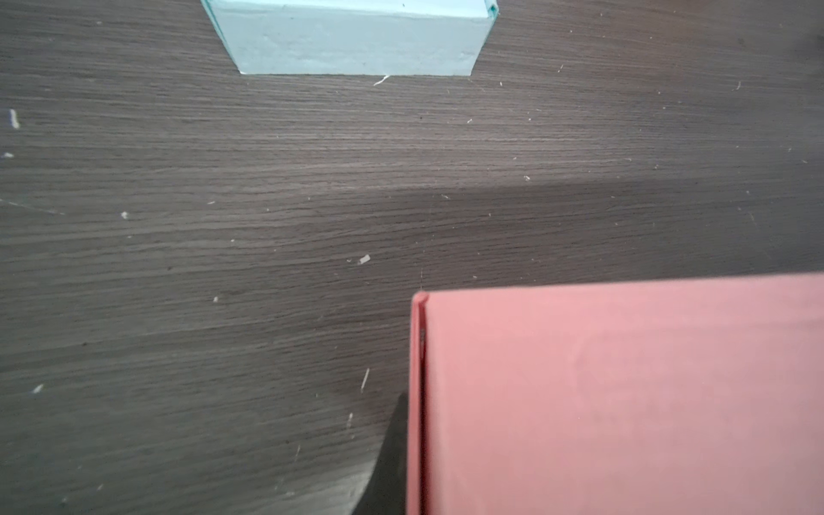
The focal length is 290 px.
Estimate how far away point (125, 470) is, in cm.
11.8
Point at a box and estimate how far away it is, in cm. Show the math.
Position in the image: (281, 36)
Edges: (220, 37), (486, 37)
Span in pixels = 486 - 220 = 266 px
Real span ≈ 14.9 cm
Depth = focal length · real span / span in pixels = 290 · 14.9 / 266 = 16.2 cm
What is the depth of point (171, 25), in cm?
16.6
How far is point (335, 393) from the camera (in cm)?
14.1
